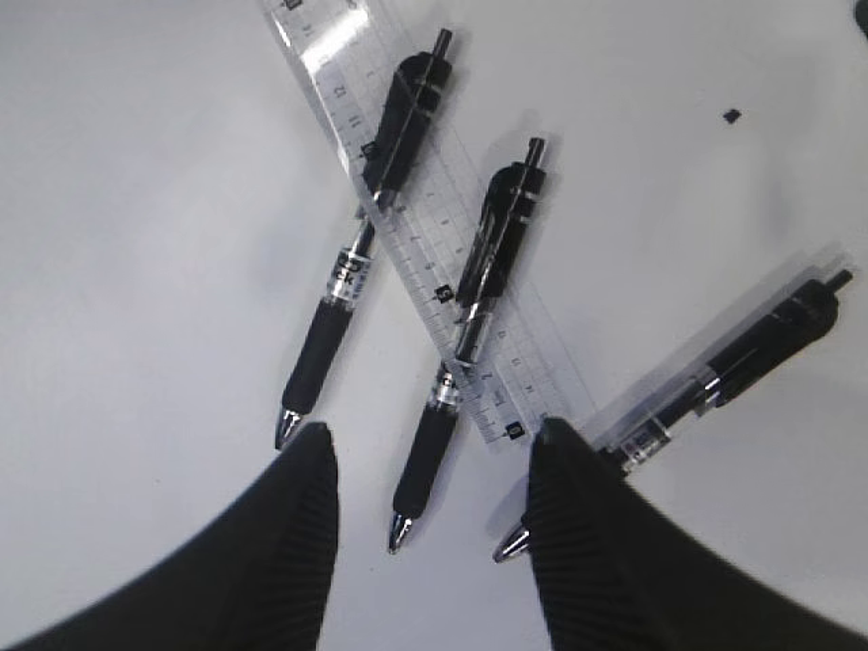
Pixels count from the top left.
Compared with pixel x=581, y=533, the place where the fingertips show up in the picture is higher.
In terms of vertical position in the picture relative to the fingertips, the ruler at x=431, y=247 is further up.
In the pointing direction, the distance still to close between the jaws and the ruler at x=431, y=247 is 10 cm.
